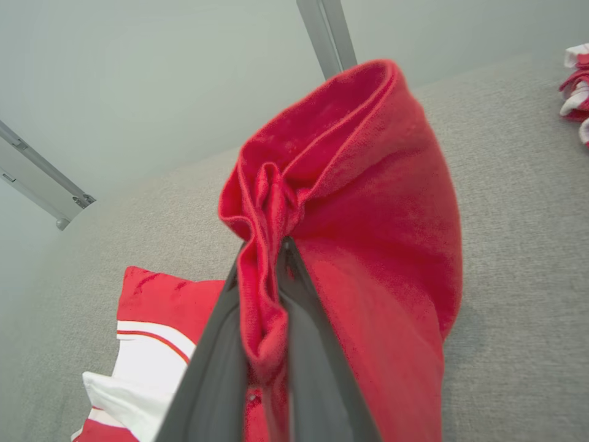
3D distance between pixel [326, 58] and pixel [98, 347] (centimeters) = 65.5
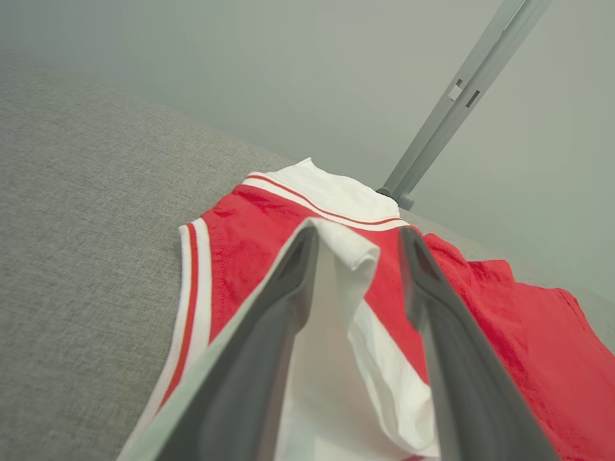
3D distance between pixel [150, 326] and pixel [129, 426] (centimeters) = 4.1
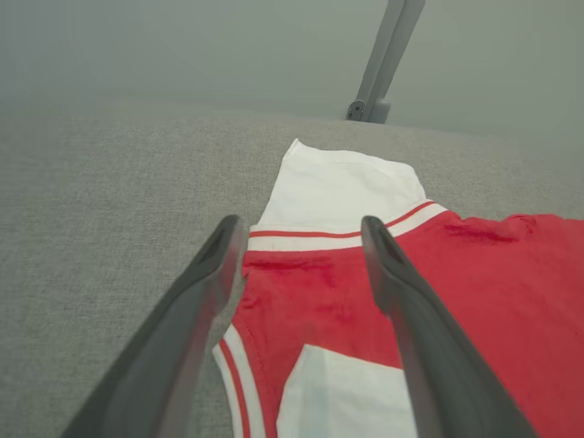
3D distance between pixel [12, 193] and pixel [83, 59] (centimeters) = 45.3
